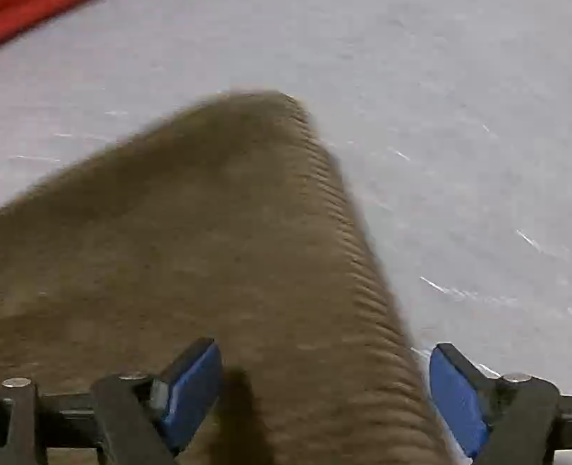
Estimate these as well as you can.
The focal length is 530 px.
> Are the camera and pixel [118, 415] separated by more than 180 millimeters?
no
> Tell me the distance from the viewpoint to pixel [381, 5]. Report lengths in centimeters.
approximately 49.5 centimeters
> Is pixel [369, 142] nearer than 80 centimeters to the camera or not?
yes
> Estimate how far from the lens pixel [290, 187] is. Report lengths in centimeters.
approximately 23.5 centimeters
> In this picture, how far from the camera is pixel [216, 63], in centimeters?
approximately 50.3 centimeters
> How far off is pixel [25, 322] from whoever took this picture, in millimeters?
approximately 228 millimeters
